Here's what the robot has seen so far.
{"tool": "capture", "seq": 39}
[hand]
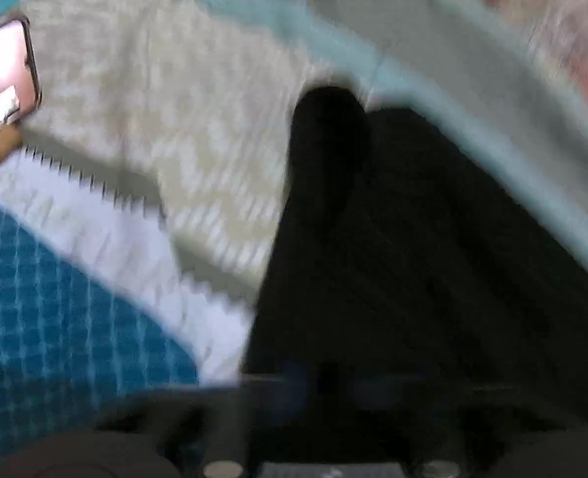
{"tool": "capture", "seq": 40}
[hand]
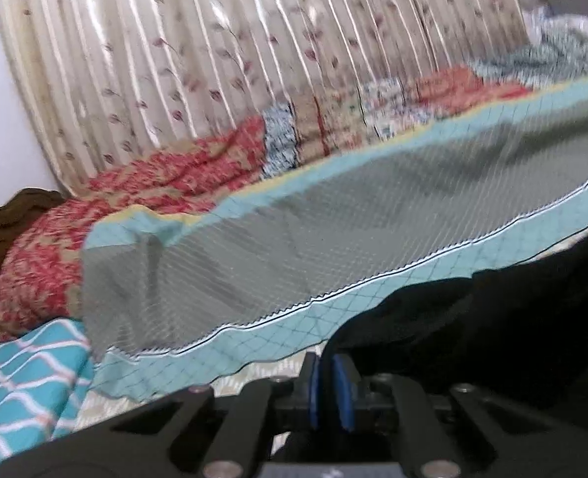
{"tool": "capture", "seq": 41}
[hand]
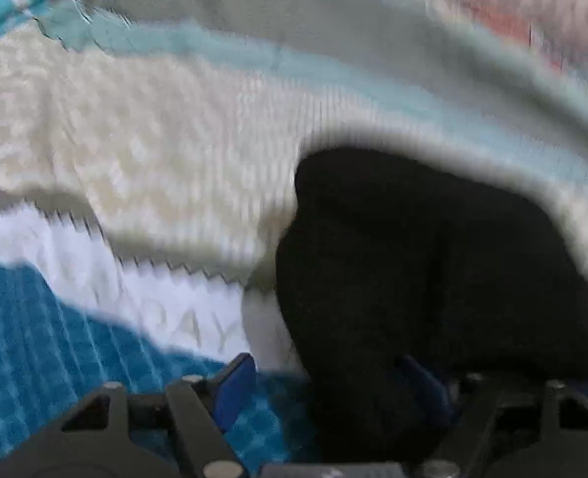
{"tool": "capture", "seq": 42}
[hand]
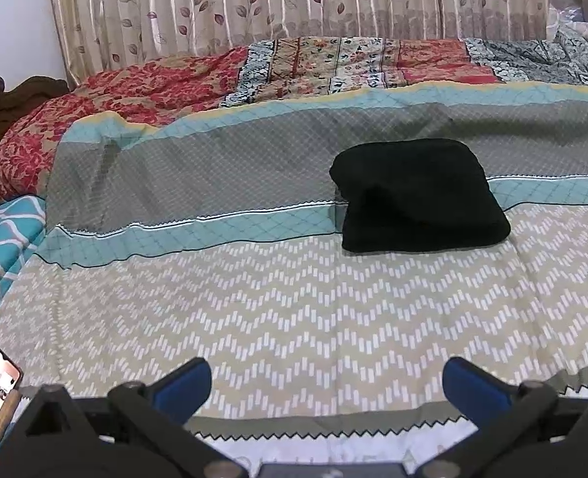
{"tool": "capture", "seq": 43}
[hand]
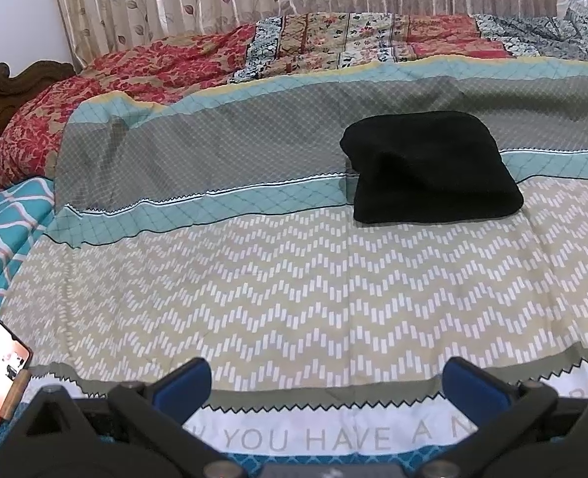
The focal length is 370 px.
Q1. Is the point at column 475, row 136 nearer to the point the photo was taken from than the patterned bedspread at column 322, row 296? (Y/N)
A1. N

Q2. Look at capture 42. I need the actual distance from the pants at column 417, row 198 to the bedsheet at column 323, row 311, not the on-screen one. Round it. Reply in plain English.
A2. approx 0.15 metres

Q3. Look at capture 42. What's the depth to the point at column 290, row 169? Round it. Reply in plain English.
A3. About 0.61 metres.

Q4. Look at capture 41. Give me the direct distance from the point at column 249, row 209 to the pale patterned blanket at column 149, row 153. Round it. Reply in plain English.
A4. Close to 0.08 metres.

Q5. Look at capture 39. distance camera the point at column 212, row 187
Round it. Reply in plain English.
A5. 0.20 metres or so.

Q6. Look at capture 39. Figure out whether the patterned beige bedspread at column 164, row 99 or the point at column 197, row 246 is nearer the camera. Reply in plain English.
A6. Pretty sure it's the point at column 197, row 246.

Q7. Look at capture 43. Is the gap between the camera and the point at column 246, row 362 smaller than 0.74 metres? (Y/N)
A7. Y

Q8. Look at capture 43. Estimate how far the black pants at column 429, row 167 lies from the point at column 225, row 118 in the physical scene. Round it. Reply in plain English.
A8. My estimate is 0.42 metres.

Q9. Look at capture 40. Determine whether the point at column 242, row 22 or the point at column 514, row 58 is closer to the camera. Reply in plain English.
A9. the point at column 514, row 58

